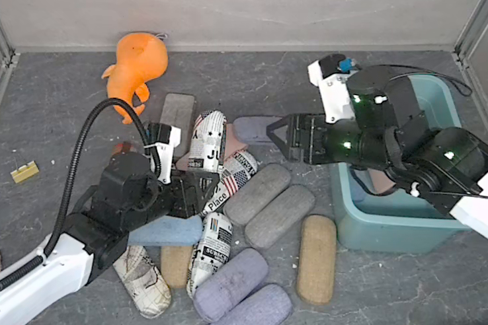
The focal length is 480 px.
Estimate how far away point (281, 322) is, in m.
0.806
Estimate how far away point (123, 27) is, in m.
1.214
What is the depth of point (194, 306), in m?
0.777
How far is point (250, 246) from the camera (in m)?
0.892
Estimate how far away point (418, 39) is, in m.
1.265
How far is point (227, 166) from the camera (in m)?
0.972
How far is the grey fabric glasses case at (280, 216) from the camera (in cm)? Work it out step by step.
Actual size ≈ 16.2 cm
Edges: (250, 243), (311, 190)
Size in the image = √((311 − 250)² + (243 − 190)²) = 81 px
Depth = focal length × actual size ÷ size in the image = 480 × 16.2 ÷ 81 = 96.0 cm
